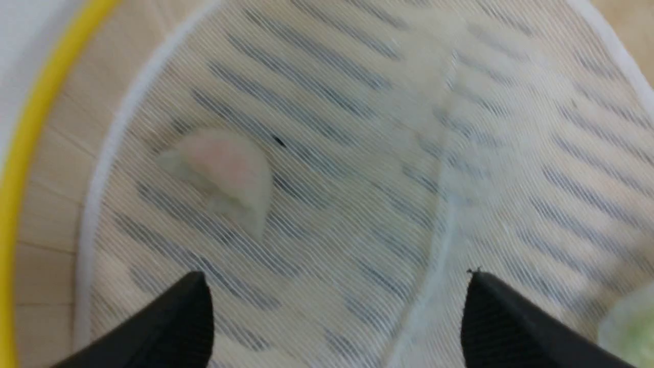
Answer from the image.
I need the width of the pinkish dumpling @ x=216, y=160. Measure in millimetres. Approx. 26 mm.
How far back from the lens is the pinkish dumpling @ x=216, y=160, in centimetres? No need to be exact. Approx. 17 cm.
